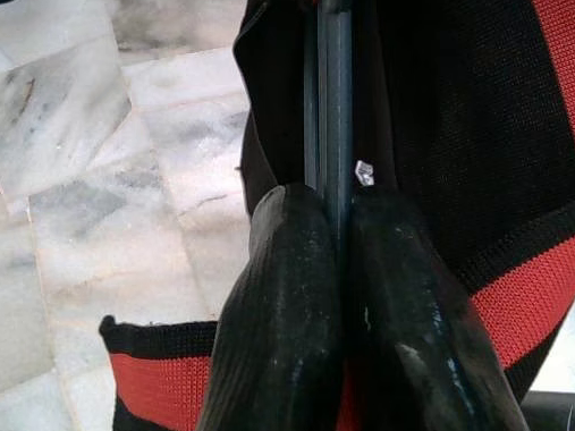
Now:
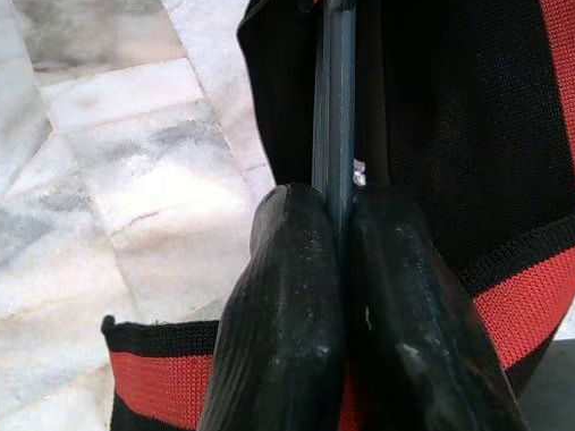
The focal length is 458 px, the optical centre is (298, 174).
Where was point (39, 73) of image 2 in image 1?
[122, 52]
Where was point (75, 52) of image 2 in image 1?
[157, 34]
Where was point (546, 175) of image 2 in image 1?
moved
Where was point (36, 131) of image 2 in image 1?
[117, 108]
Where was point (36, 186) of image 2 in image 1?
[114, 162]
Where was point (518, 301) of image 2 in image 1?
moved
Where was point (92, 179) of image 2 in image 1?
[165, 159]
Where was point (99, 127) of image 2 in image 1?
[175, 108]
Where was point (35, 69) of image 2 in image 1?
[120, 49]
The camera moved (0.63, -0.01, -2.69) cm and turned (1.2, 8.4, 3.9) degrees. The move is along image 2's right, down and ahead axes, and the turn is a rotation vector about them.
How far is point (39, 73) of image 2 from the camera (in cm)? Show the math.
Match in image 1: (122, 52)
Lens distortion: small
Corrected for the turn = (122, 52) rotated by (-1.2, -8.4, -3.9) degrees = (33, 69)
Disparity in x = 33 - 39 = -6 px, too small to triangulate
Depth ≈ 98.9 cm
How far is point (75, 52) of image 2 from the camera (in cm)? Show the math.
Match in image 1: (157, 34)
Lens distortion: small
Corrected for the turn = (157, 34) rotated by (-1.2, -8.4, -3.9) degrees = (71, 49)
Disparity in x = 71 - 75 = -4 px, too small to triangulate
Depth ≈ 101.6 cm
